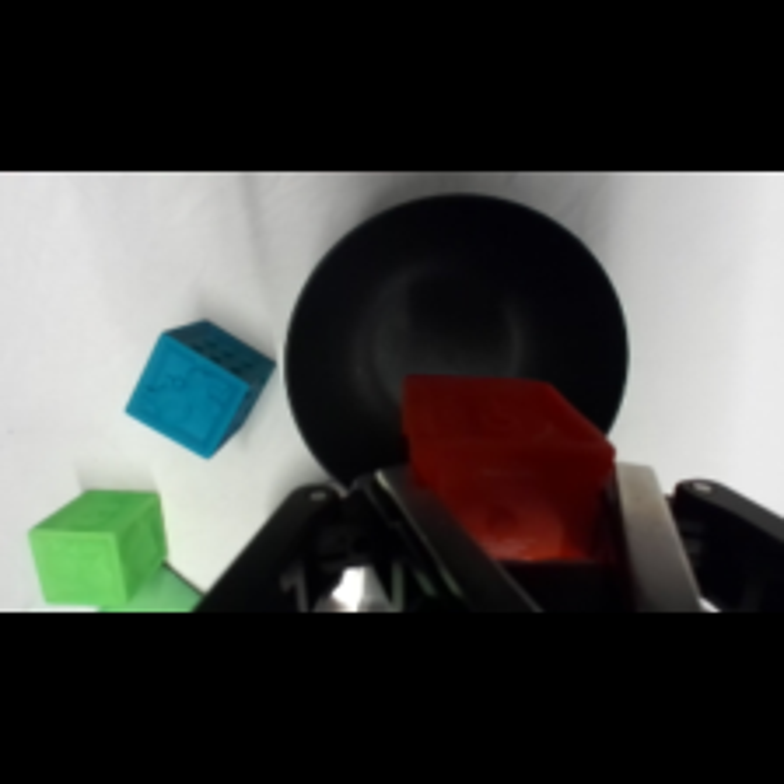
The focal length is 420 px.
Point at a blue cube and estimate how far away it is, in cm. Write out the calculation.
Position in the image: (201, 386)
Opposite edges: (170, 435), (227, 338)
Size in pixels = √((227 − 170)² + (435 − 338)²) = 113 px
Physical size ≈ 6.7 cm
Depth = focal length × physical size / size in pixels = 420 × 6.7 / 113 = 24.9 cm
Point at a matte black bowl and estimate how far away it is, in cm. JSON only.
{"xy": [453, 285], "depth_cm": 26.2}
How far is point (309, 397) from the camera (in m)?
0.238
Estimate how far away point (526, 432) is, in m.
0.114
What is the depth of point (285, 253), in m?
0.266
